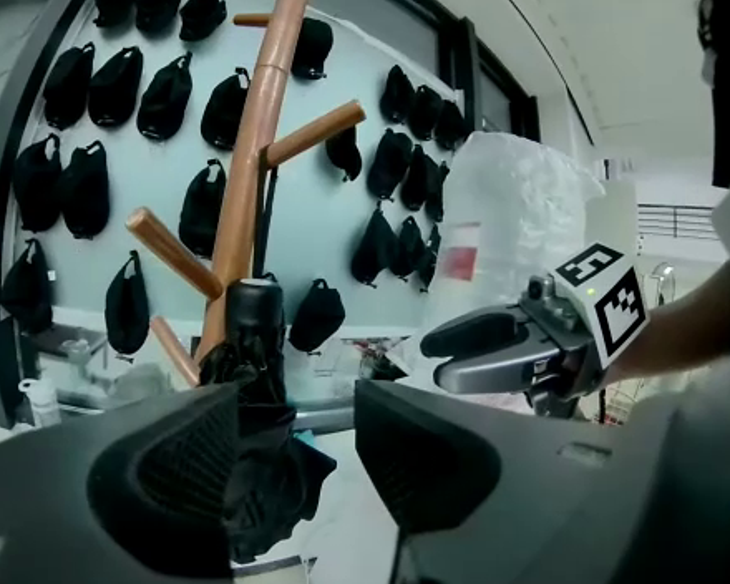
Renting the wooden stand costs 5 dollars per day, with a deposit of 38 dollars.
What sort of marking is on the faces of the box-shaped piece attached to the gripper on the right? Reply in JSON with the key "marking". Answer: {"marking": "black and white blocky square patterns"}
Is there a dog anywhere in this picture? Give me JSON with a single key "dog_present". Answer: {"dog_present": "no"}
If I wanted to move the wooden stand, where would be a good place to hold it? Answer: By its main upright pole
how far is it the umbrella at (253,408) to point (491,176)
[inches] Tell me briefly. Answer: The distance is about 18.2 in.
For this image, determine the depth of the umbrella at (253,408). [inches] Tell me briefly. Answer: Somewhere near 5.9 in.
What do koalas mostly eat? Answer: Eucalyptus leaves
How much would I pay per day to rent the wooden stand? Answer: Renting the wooden stand costs 5 dollars per day.
